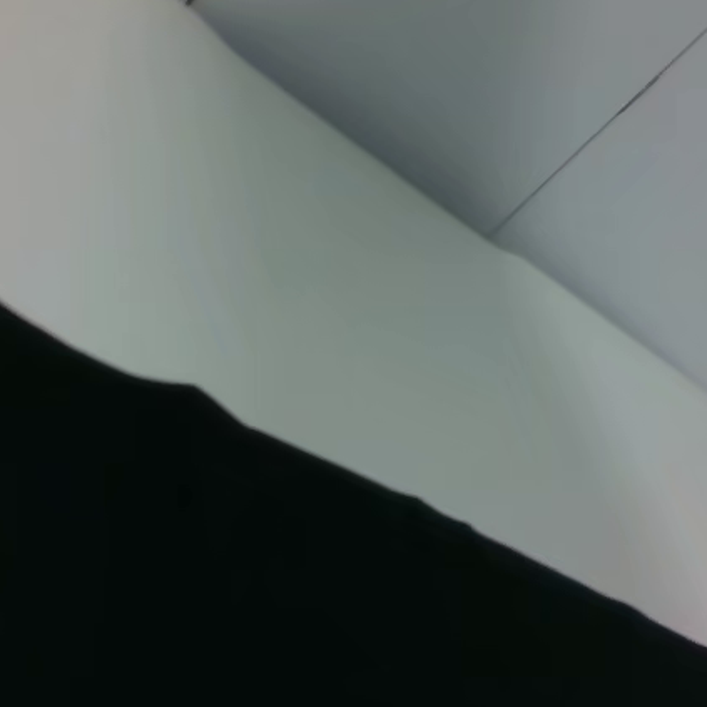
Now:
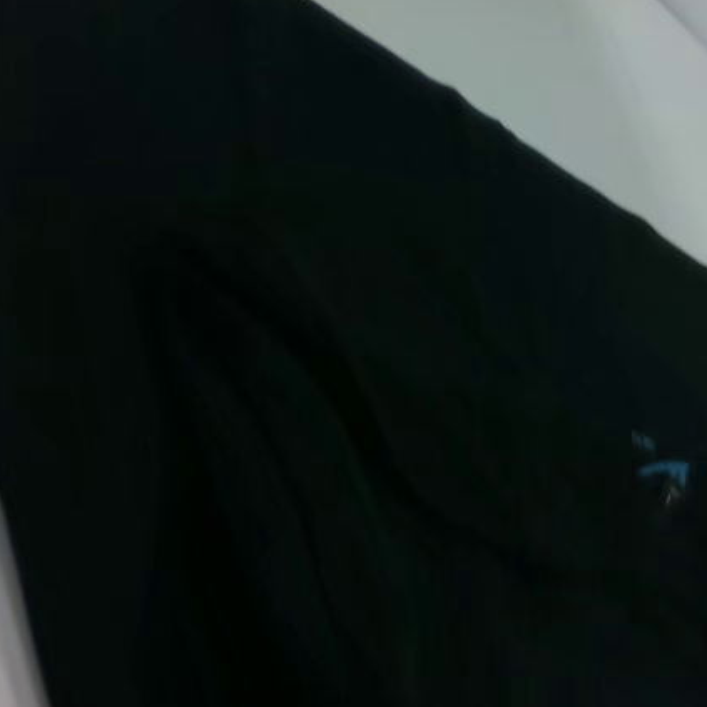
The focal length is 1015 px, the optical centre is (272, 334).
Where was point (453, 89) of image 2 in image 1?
[417, 498]
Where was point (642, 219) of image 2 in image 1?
[629, 606]
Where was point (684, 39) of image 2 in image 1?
[663, 373]
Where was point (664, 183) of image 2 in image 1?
[652, 546]
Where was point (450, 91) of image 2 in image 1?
[413, 500]
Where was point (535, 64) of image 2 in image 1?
[506, 440]
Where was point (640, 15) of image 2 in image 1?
[616, 358]
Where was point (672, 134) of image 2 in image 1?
[658, 485]
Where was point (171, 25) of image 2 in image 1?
[118, 501]
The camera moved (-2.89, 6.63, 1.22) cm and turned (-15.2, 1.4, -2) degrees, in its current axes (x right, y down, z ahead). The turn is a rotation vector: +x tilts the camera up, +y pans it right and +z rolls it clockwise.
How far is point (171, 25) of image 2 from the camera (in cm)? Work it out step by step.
In image 1: (118, 501)
Lens distortion: small
With the camera's turn undone = (118, 501) rotated by (15.2, -1.4, 2) degrees = (93, 224)
Parallax in y = 224 − 25 = 199 px
Pixels from centre = 224 − 334 = -110 px
Depth = (focal length × move down − pixels from centre × move ahead) / parallax = (1015 × 6.63 − (-110) × 1.22) / 199 = (6729.45 − (-134.2)) / 199 = 6863.65 / 199 = 34.5 cm
